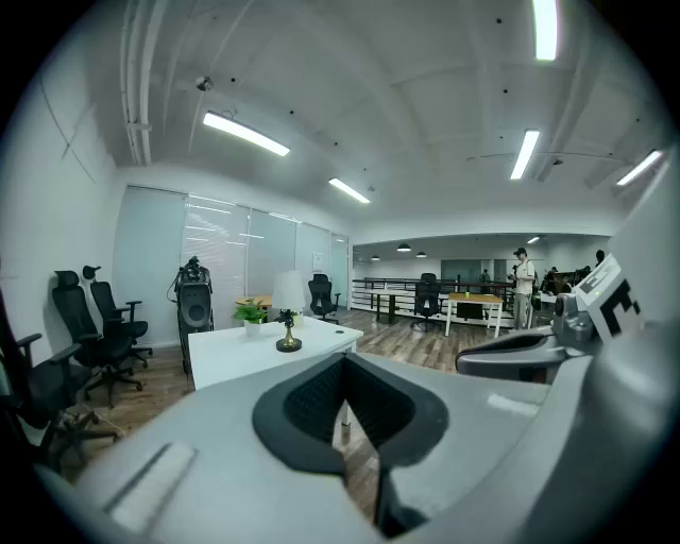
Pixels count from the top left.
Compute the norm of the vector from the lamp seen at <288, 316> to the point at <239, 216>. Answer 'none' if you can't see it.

Around 8.6ft.

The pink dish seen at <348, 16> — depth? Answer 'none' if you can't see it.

none

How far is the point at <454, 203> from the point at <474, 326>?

Around 9.1ft.

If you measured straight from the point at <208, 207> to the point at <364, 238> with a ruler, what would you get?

Around 12.2ft.

